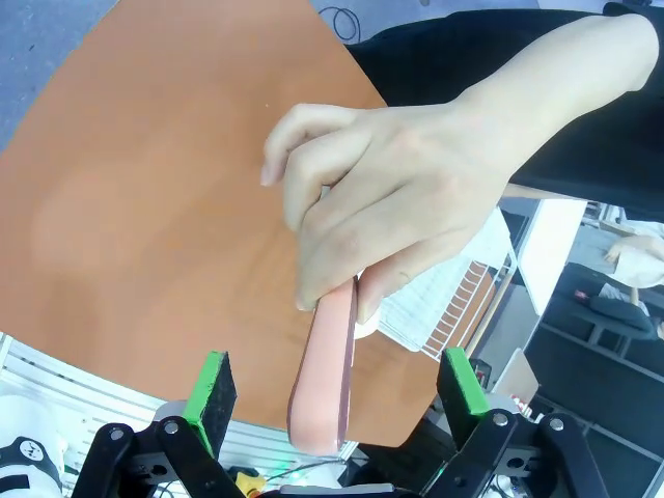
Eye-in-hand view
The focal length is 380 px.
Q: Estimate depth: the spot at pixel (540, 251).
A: About 120.2cm.
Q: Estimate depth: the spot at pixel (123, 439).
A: About 9.2cm.
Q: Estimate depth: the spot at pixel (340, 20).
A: About 139.2cm.
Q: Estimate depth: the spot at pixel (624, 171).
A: About 46.4cm.
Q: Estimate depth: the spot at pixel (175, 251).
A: About 46.1cm.
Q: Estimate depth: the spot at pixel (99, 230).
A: About 38.8cm.
